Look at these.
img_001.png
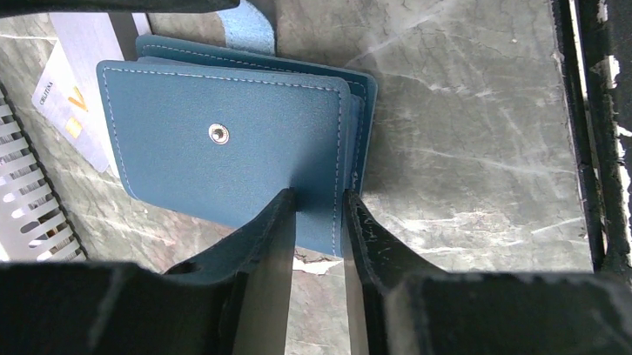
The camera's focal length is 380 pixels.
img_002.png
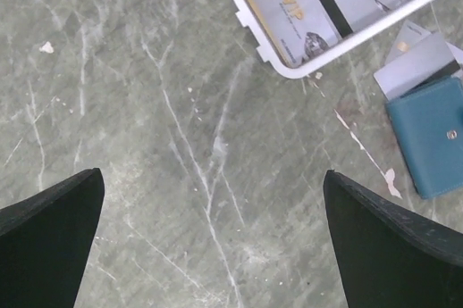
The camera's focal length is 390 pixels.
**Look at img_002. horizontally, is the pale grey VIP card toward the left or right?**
right

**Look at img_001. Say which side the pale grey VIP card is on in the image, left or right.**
left

